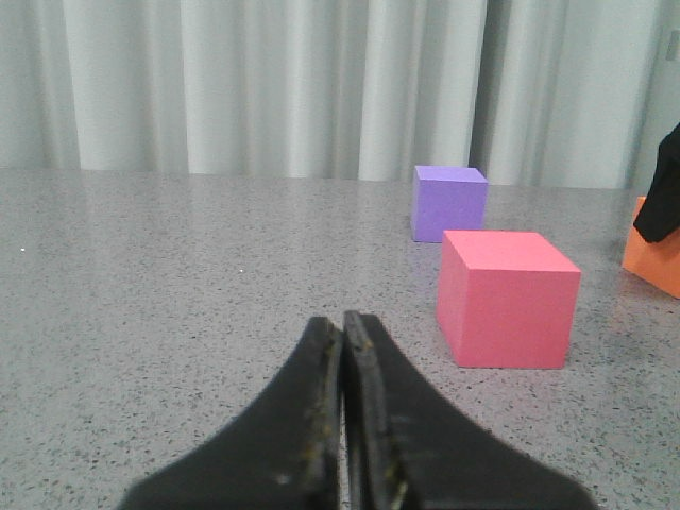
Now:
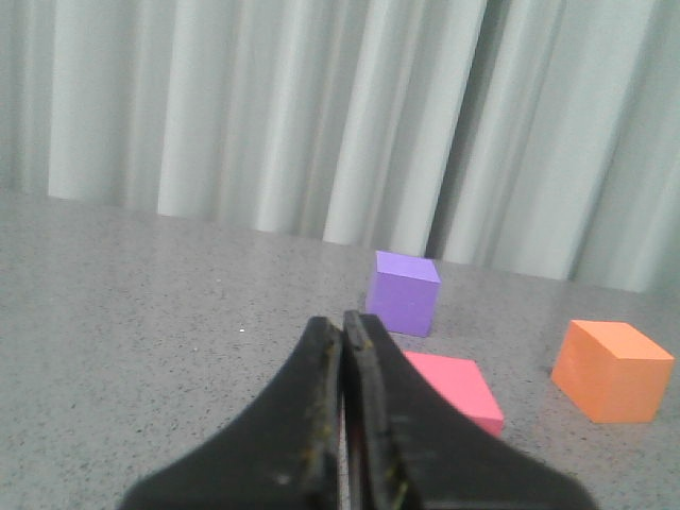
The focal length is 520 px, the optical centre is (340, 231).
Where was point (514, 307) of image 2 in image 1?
[571, 214]
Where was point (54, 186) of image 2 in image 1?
[85, 160]
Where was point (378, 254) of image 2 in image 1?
[418, 168]
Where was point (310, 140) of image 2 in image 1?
[332, 78]
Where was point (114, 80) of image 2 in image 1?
[128, 43]
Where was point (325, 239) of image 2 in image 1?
[361, 176]
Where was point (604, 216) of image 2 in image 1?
[655, 115]
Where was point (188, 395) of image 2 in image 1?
[240, 307]
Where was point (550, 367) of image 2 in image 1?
[620, 257]
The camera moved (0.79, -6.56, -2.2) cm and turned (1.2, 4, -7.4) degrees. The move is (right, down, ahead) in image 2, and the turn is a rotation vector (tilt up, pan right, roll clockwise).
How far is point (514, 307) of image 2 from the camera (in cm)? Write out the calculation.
Same point in image 1: (571, 214)
Lens distortion: small
With the camera's turn undone = (571, 214) rotated by (-1.2, -4, 7.4) degrees = (528, 252)
Shift in y = 252 - 307 = -55 px
Pixels from centre = 252 - 231 = 21 px
Depth = (focal length * move down - pixels from centre * move ahead) / shift = (520 * (-6.56) - 21 * (-2.2)) / (-55) = (-3411.2 - (-46.2)) / (-55) = -3365 / (-55) = 61.2 cm
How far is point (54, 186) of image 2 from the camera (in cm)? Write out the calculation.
Same point in image 1: (85, 160)
Lens distortion: small
With the camera's turn undone = (85, 160) rotated by (-1.2, -4, 7.4) degrees = (51, 133)
Shift in y = 133 - 186 = -53 px
Pixels from centre = 133 - 231 = -98 px
Depth = (focal length * move down - pixels from centre * move ahead) / shift = (520 * (-6.56) - (-98) * (-2.2)) / (-53) = (-3411.2 - 215.6) / (-53) = -3626.8 / (-53) = 68.4 cm
